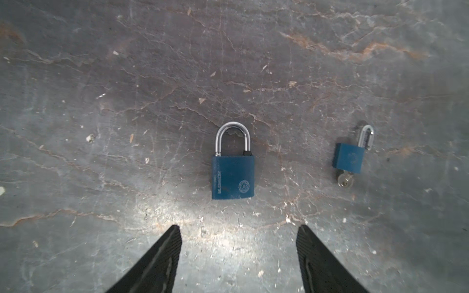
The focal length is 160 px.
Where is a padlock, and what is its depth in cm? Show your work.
Location: (232, 168)
Edge pixels: (212, 160), (254, 160)
Span in pixels = 254 − 212 = 42 px
Actual span ≈ 3.6 cm
Depth = focal length × actual span ÷ span in pixels = 160 × 3.6 ÷ 42 = 13.7 cm
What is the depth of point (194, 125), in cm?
14.7
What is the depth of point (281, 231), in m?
0.163
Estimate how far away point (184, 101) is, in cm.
14.5
